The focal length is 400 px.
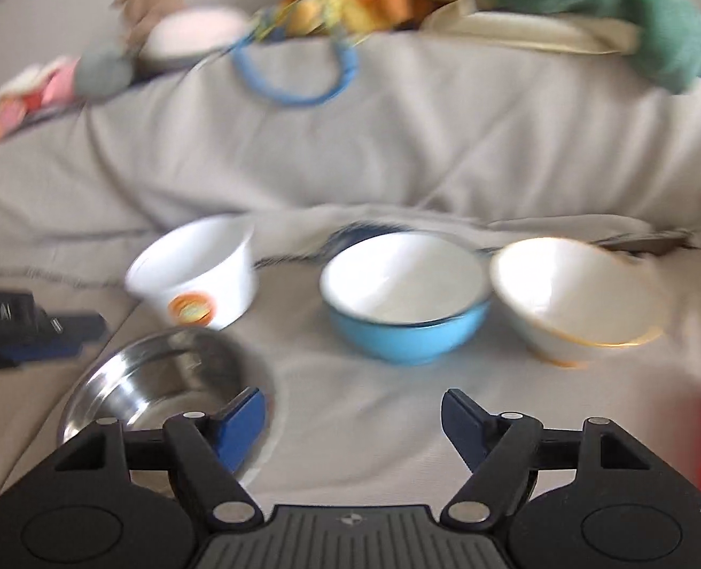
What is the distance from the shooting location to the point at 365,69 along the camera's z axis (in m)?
0.46

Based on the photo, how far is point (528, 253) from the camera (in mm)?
341

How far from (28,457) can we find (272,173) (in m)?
0.49

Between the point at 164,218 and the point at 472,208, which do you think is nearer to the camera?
the point at 472,208

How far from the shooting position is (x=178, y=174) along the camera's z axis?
0.55m

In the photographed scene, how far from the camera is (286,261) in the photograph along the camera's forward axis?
1.621 ft

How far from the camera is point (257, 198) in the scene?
0.57 meters

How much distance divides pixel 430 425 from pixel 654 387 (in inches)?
8.19

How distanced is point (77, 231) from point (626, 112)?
38.18 inches

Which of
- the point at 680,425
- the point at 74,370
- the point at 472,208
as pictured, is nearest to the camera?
the point at 680,425

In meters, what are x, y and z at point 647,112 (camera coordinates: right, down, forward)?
(0.413, -0.245, 0.403)

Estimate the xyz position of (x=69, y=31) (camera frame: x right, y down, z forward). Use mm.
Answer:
(-649, -595, 606)

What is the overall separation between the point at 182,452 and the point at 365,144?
0.50 m

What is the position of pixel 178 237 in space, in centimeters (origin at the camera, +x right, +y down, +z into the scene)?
(-20.7, -5.8, 44.8)

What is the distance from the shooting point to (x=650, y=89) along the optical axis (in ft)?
1.27

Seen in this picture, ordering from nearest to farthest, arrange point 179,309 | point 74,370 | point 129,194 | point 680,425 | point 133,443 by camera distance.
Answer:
point 133,443 → point 680,425 → point 179,309 → point 74,370 → point 129,194

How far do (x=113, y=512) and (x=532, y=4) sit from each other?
21.72 inches

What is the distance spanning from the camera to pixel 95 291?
0.52 meters

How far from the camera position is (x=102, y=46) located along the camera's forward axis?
1.531 feet

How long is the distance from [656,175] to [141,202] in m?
0.80

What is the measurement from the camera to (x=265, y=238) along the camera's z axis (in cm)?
53.5

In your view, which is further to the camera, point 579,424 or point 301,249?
point 301,249
